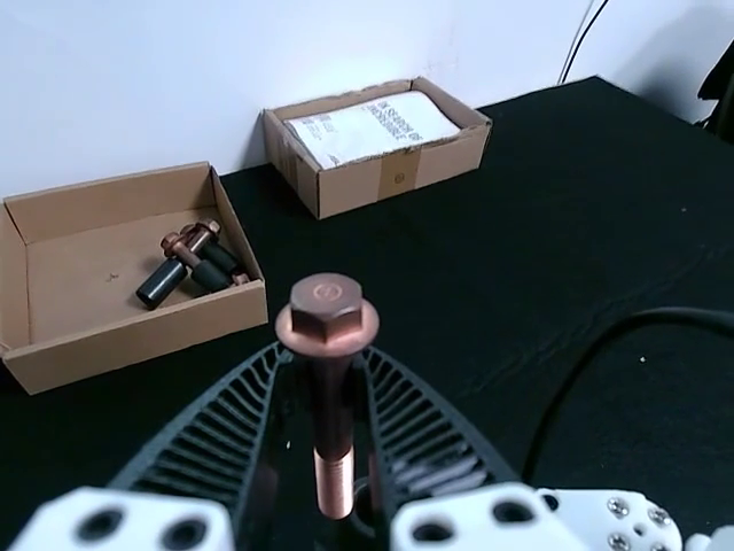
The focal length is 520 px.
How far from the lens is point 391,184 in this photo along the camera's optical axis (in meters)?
0.474

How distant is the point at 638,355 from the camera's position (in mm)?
393

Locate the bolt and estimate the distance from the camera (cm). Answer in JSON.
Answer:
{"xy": [323, 392], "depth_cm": 11.7}

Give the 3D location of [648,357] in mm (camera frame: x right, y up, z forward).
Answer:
(219, -67, 393)

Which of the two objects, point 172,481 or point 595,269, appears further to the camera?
point 595,269

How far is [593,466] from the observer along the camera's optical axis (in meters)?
0.327

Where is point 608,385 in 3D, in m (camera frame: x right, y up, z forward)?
(0.179, -0.083, 0.372)

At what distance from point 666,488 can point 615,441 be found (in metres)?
0.038

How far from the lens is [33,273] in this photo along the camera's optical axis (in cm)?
39.5

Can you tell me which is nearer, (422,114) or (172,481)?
(172,481)

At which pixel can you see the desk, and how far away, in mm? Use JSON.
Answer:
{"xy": [551, 230], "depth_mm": 483}

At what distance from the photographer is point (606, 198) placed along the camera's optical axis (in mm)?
529

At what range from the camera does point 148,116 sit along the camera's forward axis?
45.4cm

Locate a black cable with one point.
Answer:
[601, 342]

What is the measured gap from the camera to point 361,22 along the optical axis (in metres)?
0.500

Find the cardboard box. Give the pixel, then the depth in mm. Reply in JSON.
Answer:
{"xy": [127, 338], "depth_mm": 321}

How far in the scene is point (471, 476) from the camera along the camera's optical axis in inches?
3.27

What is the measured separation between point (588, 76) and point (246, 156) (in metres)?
0.497

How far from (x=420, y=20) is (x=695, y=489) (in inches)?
18.34

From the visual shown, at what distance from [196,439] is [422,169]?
0.424 m

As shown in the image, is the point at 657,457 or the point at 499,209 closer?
the point at 657,457
